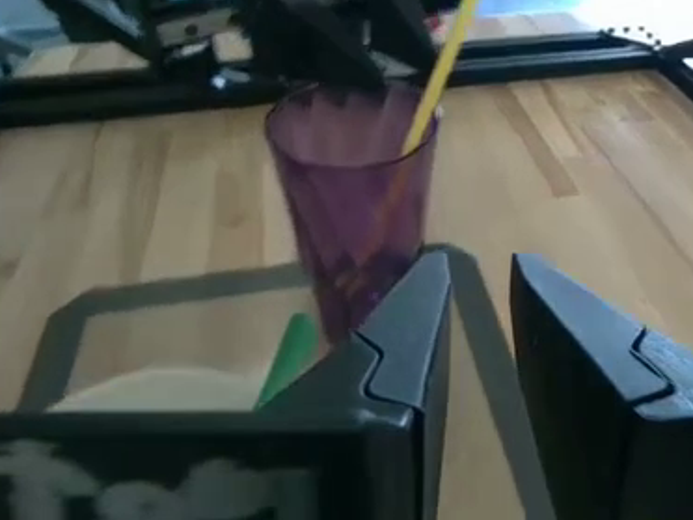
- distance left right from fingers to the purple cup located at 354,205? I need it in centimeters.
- Left by 5.0 centimeters.
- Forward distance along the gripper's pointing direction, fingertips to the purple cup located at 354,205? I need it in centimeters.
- 17.7 centimeters.
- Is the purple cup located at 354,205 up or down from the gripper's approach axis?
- Down.
